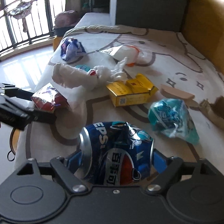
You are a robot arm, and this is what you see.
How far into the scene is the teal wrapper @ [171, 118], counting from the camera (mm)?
I'd say 184 mm.
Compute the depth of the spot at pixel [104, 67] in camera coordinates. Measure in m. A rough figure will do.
0.27 m, roughly.
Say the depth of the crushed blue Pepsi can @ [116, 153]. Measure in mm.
It's about 121 mm away.
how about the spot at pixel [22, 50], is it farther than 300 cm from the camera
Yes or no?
No
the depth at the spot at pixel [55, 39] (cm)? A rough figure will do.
Looks like 125 cm.
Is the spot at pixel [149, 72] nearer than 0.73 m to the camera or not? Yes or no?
Yes
